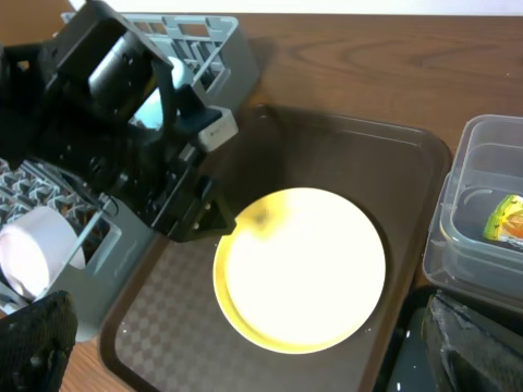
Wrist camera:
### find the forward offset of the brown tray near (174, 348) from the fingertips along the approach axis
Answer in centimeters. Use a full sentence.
Measured along the approach axis, the fingertips are short of the brown tray near (174, 348) by 21.2 cm.

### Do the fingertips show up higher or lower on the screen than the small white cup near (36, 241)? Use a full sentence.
The fingertips are lower in the image.

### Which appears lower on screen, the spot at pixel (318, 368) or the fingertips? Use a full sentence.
The spot at pixel (318, 368) is lower in the picture.

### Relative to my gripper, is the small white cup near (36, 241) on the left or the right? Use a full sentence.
From the hand's current position, the small white cup near (36, 241) is to the left.

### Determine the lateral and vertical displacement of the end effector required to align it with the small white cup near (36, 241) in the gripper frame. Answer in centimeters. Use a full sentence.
The in-plane displacement from the gripper axis to the small white cup near (36, 241) amounts to 23.7 cm left and 14.1 cm down.

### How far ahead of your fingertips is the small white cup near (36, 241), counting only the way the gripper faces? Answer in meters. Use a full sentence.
The remaining forward travel before the fingers are even with the small white cup near (36, 241) is 0.264 m.

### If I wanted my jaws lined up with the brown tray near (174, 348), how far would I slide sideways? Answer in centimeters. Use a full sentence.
The lateral offset of the brown tray near (174, 348) from the gripper fingertips is 8.0 cm left.

